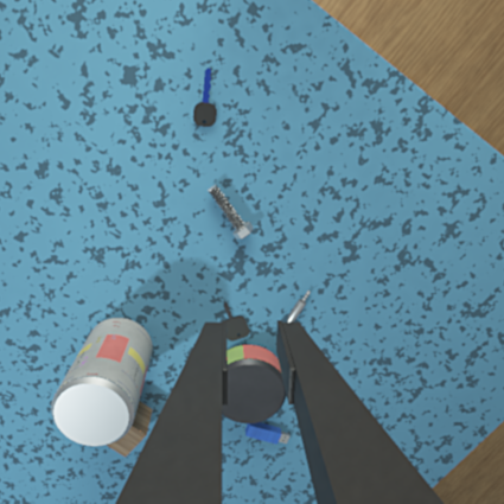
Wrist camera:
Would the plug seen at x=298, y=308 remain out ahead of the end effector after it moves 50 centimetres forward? Nope.
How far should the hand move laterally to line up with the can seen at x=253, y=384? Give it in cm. 2.2 centimetres to the right.
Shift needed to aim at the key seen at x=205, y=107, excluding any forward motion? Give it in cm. 2.8 centimetres to the left; 9.5 centimetres up.
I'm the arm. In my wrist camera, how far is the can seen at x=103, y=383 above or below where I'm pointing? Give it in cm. 13.9 centimetres down.
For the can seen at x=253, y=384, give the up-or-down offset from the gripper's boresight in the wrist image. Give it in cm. 19.7 centimetres down.
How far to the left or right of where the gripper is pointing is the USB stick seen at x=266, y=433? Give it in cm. 4.2 centimetres to the right.
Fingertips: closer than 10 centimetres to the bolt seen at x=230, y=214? Nope.
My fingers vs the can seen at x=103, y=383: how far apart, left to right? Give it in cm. 11.5 centimetres to the left.
